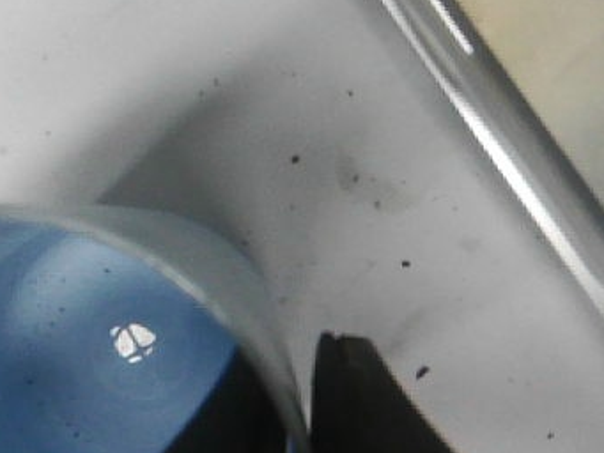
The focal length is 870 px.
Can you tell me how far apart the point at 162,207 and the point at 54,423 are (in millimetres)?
47

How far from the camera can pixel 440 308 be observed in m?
0.174

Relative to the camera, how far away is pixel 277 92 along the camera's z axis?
6.66 inches

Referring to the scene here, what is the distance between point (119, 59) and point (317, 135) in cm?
4.1

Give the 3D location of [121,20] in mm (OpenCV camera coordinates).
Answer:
(-35, -40, 168)

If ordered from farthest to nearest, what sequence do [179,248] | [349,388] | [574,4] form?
[179,248] > [574,4] > [349,388]

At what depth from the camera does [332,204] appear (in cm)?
17.2

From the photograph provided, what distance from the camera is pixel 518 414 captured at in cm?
17.6

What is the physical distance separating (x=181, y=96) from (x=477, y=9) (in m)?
0.064

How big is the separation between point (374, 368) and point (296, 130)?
7.1 cm

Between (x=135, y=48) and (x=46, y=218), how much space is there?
1.46 inches

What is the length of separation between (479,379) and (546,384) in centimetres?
1.3

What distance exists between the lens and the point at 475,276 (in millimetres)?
173

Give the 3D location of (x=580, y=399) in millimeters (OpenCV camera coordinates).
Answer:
(56, 34, 175)

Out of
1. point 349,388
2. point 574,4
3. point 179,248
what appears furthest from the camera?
point 179,248

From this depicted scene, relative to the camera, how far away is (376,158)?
17.0 cm

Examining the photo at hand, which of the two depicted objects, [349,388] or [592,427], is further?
[592,427]

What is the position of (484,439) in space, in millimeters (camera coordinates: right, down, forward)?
(37, 43, 177)

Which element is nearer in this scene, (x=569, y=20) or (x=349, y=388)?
(x=349, y=388)

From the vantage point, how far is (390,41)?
167mm

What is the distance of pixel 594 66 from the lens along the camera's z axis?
13.1cm

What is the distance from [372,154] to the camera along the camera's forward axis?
0.170 metres

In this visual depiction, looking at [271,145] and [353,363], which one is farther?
[271,145]
